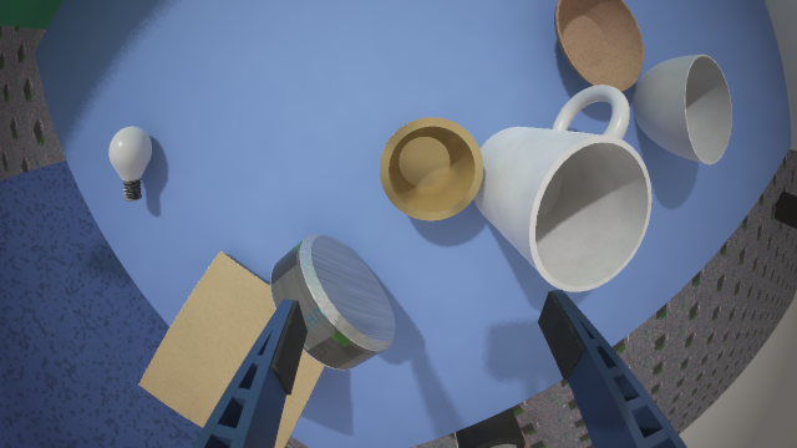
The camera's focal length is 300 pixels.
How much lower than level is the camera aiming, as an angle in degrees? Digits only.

71

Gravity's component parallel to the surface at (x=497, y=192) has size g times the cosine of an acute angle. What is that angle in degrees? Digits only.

0

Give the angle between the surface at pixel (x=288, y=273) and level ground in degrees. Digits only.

62

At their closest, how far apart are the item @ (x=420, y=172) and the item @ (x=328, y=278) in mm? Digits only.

49

